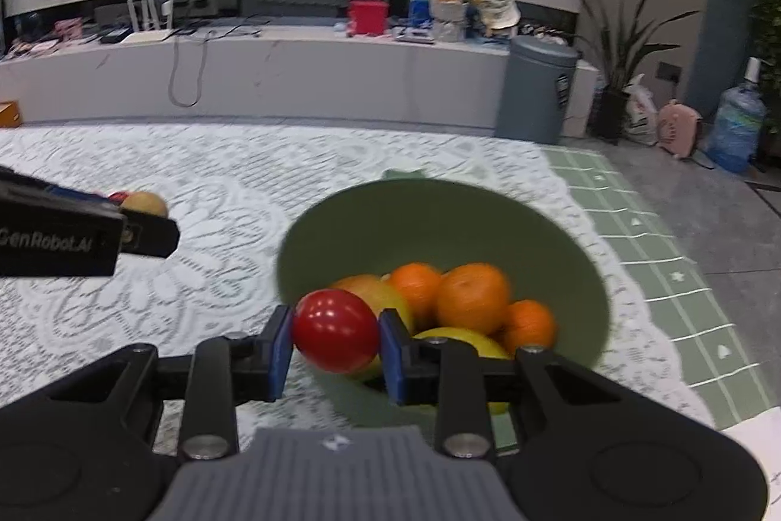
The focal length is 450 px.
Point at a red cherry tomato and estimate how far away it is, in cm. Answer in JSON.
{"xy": [335, 332], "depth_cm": 13.0}
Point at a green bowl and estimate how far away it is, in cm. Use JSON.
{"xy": [375, 227], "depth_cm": 32.7}
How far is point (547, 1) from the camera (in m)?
1.61
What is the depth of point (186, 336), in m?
0.30
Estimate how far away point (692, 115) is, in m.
1.49
